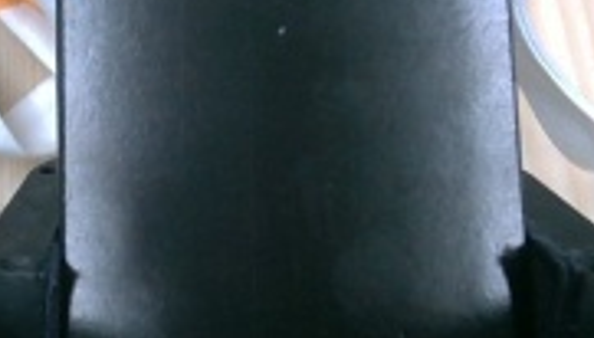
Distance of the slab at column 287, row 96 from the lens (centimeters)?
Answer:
7.8 cm
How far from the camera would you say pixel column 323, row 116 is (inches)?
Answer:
3.1 in
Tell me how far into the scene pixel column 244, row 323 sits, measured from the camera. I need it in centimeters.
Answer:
7.6 cm
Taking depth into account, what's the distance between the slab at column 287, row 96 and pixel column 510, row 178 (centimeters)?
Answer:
2.6 cm
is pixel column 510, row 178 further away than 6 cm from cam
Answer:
Yes
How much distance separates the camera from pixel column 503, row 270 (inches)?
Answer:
3.2 in
